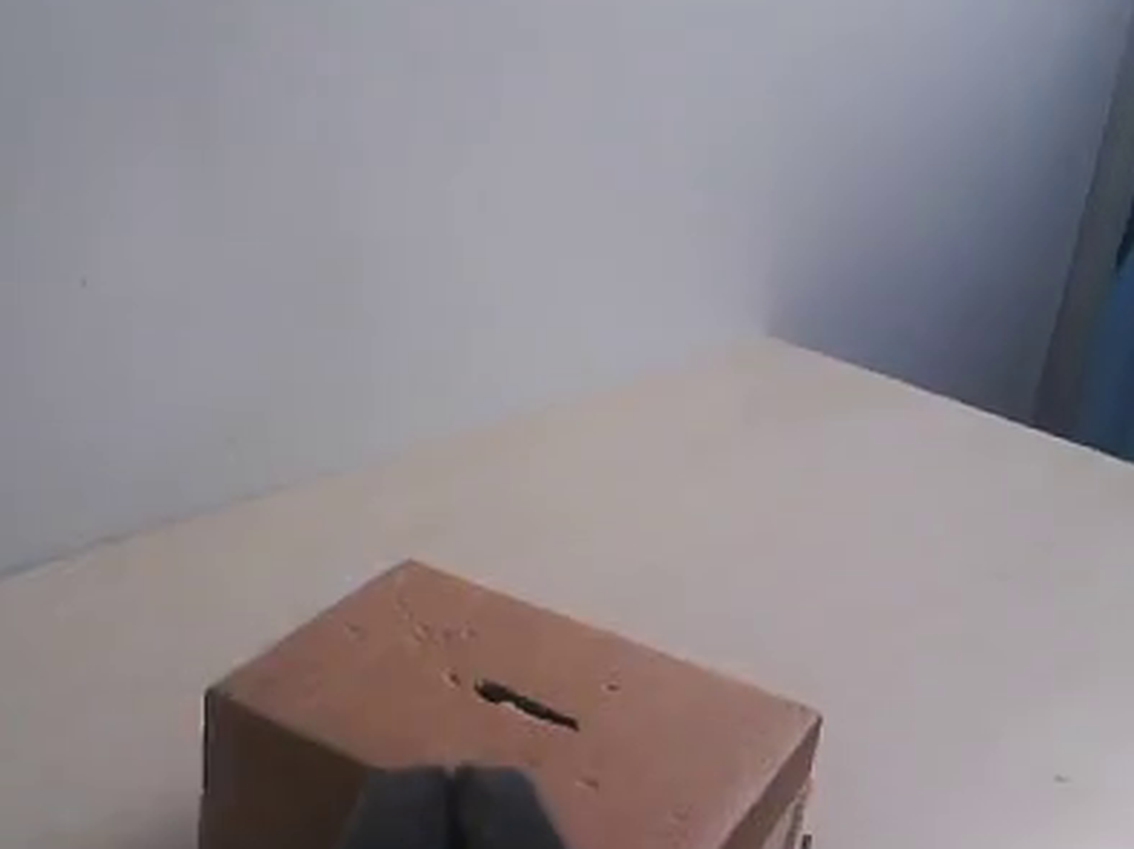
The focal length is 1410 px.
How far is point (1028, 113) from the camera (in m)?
1.345
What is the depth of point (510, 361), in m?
1.002
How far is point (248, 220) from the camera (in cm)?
80.8
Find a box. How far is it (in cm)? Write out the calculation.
Pixel: (669, 766)
Endpoints: (205, 719), (801, 834)
Size in pixels = √((801 - 205)² + (834 - 719)²) = 607 px
Physical size ≈ 23.1 cm
Distance = focal length · physical size / size in pixels = 1410 · 23.1 / 607 = 53.7 cm
